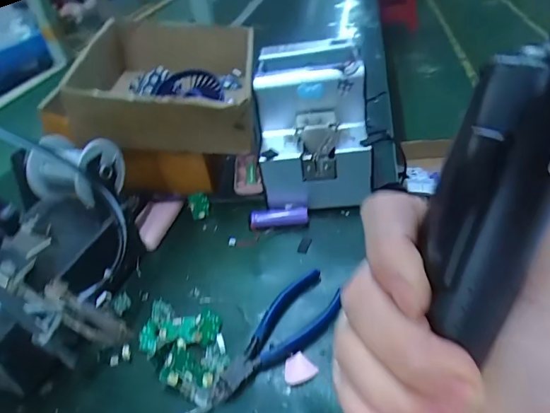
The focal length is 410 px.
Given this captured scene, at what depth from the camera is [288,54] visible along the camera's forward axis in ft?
1.683

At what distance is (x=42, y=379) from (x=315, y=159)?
0.328 metres

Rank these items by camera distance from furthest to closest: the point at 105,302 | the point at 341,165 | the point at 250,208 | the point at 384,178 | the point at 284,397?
the point at 384,178 > the point at 250,208 > the point at 341,165 > the point at 105,302 > the point at 284,397

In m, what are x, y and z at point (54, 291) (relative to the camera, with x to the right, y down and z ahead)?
(-0.137, 0.053, 0.254)

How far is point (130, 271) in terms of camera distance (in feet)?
1.459

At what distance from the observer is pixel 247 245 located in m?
0.459

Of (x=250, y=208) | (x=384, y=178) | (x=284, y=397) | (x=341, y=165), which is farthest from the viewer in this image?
(x=384, y=178)

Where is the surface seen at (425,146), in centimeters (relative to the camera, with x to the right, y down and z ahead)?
(39.8, -15.9, 107.3)

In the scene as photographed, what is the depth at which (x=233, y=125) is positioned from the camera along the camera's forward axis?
0.433 m

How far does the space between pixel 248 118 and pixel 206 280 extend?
0.579 feet

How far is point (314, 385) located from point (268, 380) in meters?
0.037

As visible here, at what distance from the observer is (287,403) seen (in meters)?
0.311

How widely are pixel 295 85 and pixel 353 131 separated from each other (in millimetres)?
83

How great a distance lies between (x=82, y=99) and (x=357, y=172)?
0.967ft

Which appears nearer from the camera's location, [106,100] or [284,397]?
[284,397]

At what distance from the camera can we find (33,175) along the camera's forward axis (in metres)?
0.400

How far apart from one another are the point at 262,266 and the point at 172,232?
5.09 inches

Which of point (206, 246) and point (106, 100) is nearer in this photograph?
point (106, 100)

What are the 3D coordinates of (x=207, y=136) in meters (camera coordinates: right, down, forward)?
(-0.073, -0.075, 0.441)

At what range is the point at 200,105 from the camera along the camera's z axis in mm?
405

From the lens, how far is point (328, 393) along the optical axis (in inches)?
12.74

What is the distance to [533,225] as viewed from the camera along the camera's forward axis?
5.35 inches

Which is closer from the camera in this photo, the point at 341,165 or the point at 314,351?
the point at 314,351
